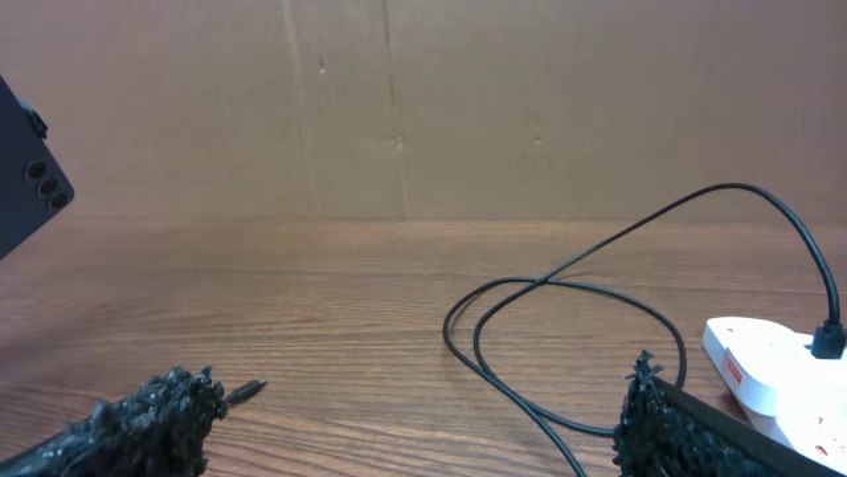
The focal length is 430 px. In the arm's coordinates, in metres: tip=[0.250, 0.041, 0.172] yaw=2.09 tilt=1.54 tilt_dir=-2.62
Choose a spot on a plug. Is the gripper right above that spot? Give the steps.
Plug: at (822, 351)
Spot straight below the gripper: below the picture
Gap right in the picture ≈ 0.235 m
Gap up in the picture ≈ 0.133 m
Picture right, in the arm's axes = (cos(yaw), sin(yaw)) = (cos(2.09), sin(2.09)) = (-0.496, 0.868)
Picture up, in the arm's axes = (-sin(yaw), cos(yaw)) = (-0.868, -0.496)
Move = gap right × picture right + gap up × picture up = 0.235 × (-0.496, 0.868) + 0.133 × (-0.868, -0.496) = (-0.232, 0.138) m
Goal = tip + move = (0.250, 0.041) + (-0.232, 0.138) = (0.018, 0.179) m
Distance to move = √((-0.232)² + 0.138²) = 0.270 m
Lined up (within 0.02 m)? 0.270 ≥ 0.02, so no
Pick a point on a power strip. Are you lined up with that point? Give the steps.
Power strip: at (786, 384)
Spot straight below the gripper: below the picture
Gap right in the picture ≈ 0.210 m
Gap up in the picture ≈ 0.121 m
Picture right, in the arm's axes = (cos(yaw), sin(yaw)) = (cos(2.09), sin(2.09)) = (-0.496, 0.868)
Picture up, in the arm's axes = (-sin(yaw), cos(yaw)) = (-0.868, -0.496)
Move = gap right × picture right + gap up × picture up = 0.210 × (-0.496, 0.868) + 0.121 × (-0.868, -0.496) = (-0.209, 0.122) m
Goal = tip + move = (0.250, 0.041) + (-0.209, 0.122) = (0.041, 0.163) m
Distance to move = √((-0.209)² + 0.122²) = 0.242 m
Lined up (within 0.02 m)? 0.242 ≥ 0.02, so no
